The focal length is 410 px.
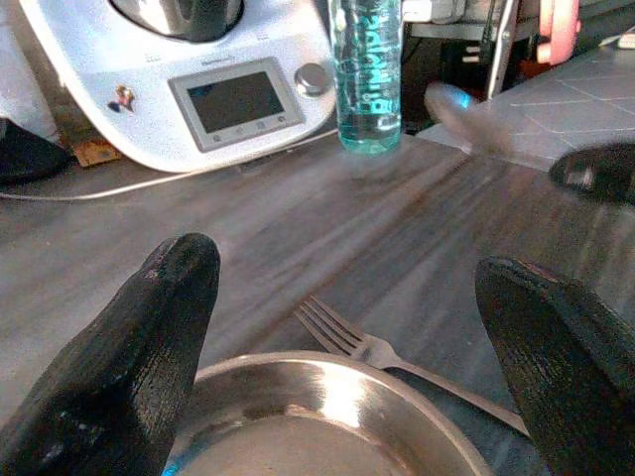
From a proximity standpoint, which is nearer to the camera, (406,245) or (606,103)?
(406,245)

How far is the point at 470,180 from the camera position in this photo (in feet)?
1.233

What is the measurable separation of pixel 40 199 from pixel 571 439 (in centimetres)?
49.7

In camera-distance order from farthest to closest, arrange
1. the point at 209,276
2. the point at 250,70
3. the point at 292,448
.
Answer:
the point at 250,70 > the point at 292,448 > the point at 209,276

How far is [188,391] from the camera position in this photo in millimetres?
83

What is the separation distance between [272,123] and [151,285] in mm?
385

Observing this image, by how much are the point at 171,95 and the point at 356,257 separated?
0.260 meters

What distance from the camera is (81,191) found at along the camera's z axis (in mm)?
434

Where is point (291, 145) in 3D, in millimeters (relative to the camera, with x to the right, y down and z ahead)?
(-33, -107, 472)

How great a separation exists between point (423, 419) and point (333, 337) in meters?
0.082

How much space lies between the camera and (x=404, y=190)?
373 mm

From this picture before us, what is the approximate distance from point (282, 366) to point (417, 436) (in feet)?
0.209

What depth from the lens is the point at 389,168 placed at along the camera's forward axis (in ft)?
1.355

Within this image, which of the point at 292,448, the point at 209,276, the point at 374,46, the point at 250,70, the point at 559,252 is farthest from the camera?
the point at 250,70

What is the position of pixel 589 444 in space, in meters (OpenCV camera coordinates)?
(0.043, 0.033, 0.064)

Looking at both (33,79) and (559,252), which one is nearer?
(559,252)

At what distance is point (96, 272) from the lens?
310mm

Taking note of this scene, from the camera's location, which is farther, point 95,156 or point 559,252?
point 95,156

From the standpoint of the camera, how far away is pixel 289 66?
0.461 m

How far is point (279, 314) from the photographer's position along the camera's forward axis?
0.252 meters

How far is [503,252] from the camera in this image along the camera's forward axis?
0.933 ft

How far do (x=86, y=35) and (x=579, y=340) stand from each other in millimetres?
474

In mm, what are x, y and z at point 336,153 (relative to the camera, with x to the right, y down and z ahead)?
(20, -94, 455)
